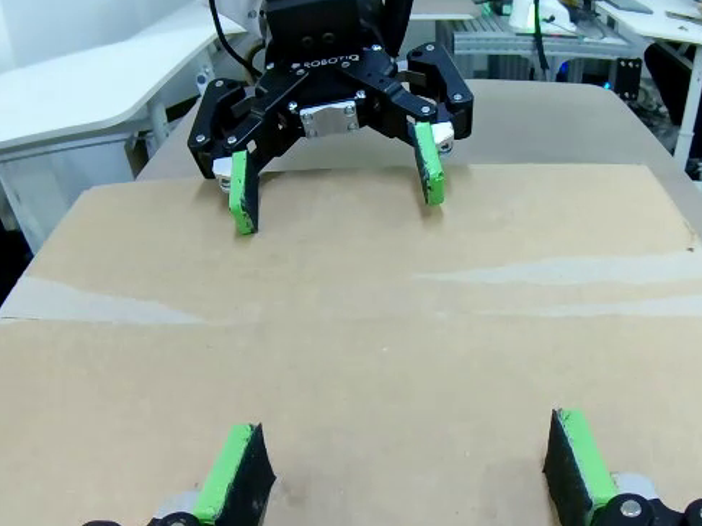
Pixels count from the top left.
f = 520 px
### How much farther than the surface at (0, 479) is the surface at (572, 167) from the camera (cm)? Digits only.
13.5

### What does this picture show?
It shows two robotic grippers with green-trimmed fingers facing each other over a bare, brown-covered work table.

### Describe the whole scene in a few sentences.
A black robotic gripper with green-edged fingertips reaches down over a table covered in brown, cardboard-like sheeting, which has no loose objects on it. The fingers of the gripper carrying the camera show at the bottom edge of the photo. White tables and some cables and equipment can be seen in the background.

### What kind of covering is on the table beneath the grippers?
Brown, cardboard-like sheeting

